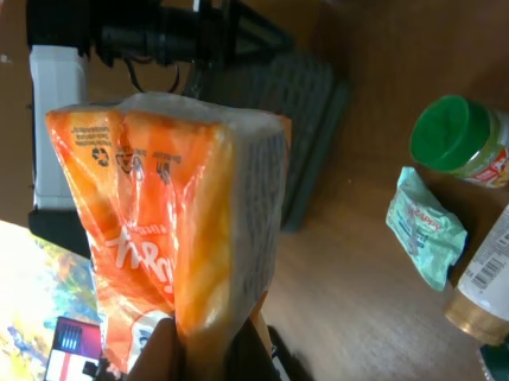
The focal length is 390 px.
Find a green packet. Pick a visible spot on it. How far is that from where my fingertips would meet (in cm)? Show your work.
Where the fingertips would meet: pixel (198, 340), depth ≈ 9.5 cm
Green packet: pixel (428, 228), depth ≈ 39.3 cm
Forward = object depth − fingertip depth = 39.3 − 9.5 = 29.8 cm
Right of the fingertips ≈ 23.6 cm
Down from the fingertips ≈ -0.5 cm
Total distance = √(forward² + right² + down²) = √(29.8² + 23.6² + (-0.5)²) = 38.0 cm
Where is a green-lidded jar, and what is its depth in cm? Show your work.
Location: (472, 141)
Opposite edges: (464, 178), (488, 108)
Size in pixels = √((488 − 464)² + (178 − 108)²) = 74 px
Physical size ≈ 6.3 cm
Distance from the camera = focal length × physical size ÷ size in pixels = 390 × 6.3 ÷ 74 = 33.2 cm
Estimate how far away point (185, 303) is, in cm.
8.1
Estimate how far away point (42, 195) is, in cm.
43.0
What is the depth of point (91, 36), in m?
0.417
